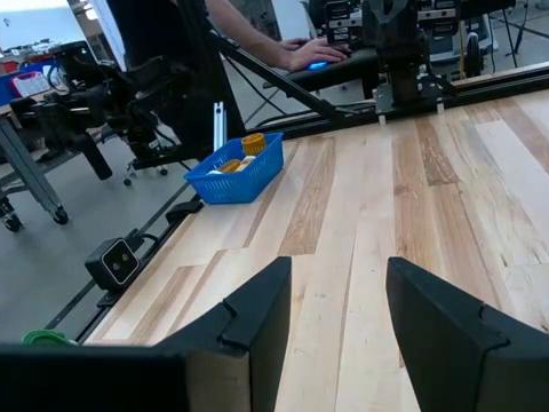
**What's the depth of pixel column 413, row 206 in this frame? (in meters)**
0.434 meters

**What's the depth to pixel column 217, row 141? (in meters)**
0.766 meters

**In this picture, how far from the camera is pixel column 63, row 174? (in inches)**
197.5 inches

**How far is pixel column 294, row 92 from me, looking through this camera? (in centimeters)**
74.6 centimeters

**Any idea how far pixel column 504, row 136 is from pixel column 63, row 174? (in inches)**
214.5 inches

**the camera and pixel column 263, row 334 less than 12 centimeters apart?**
yep

